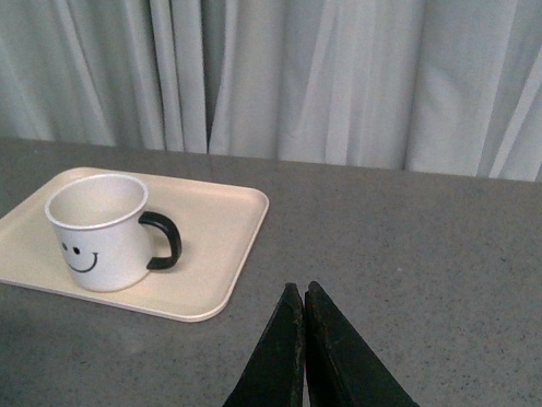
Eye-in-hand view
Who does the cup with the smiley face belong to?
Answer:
I can't tell from the photo who owns the cup.
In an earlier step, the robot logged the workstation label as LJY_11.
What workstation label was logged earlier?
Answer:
The workstation label logged earlier was LJY_11.
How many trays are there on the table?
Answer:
There is one tray on the table.
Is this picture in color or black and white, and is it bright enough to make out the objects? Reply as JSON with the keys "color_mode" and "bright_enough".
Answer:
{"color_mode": "color", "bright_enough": true}
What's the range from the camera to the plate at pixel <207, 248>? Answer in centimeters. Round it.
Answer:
49 cm.
